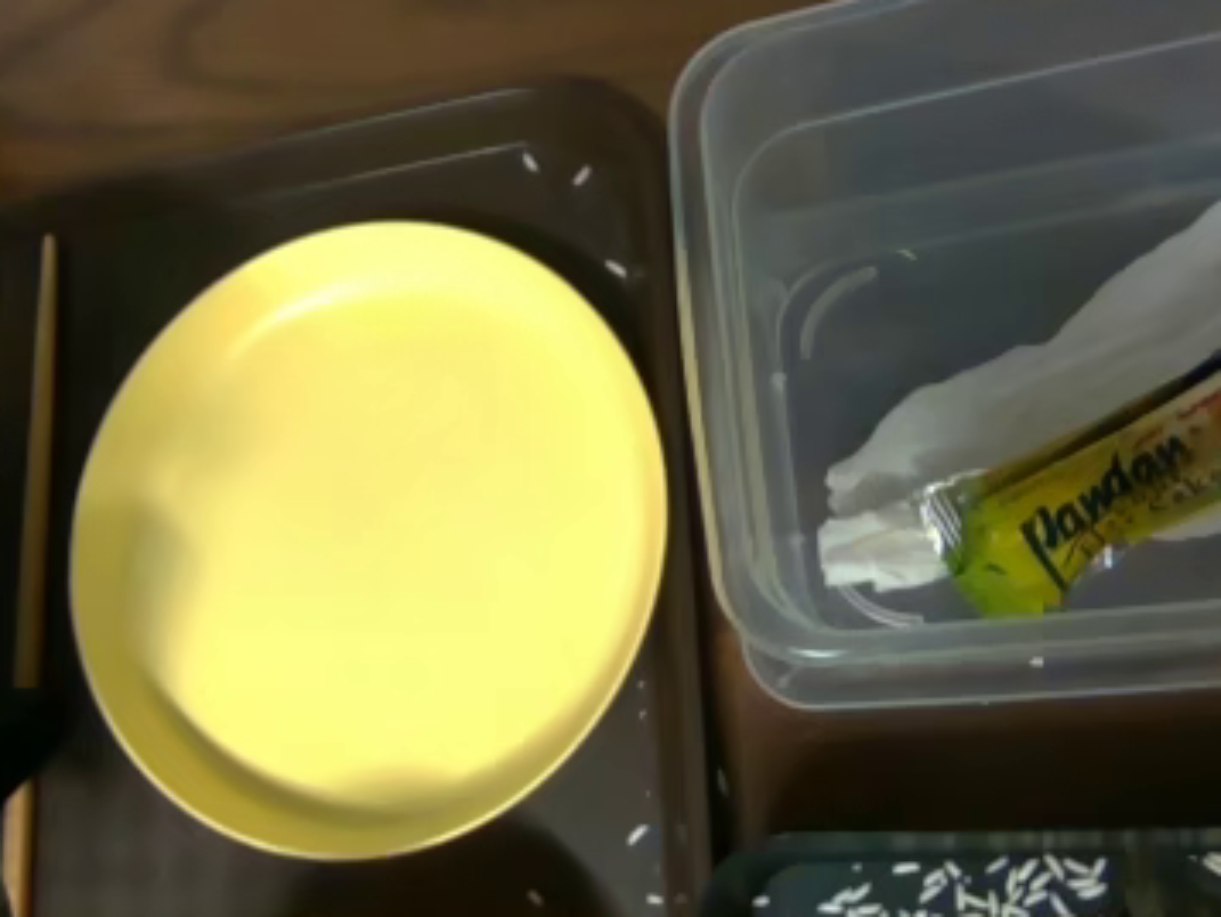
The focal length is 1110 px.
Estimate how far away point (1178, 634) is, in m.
0.269
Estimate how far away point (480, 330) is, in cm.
33.6
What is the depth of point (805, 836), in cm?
28.4
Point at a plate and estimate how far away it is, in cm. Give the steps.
Position in the image: (371, 508)
Edges: (369, 224), (369, 857)
Size in pixels = 857 − 224 = 633 px
Actual size ≈ 18.6 cm
Depth = focal length × actual size ÷ size in pixels = 1110 × 18.6 ÷ 633 = 32.6 cm
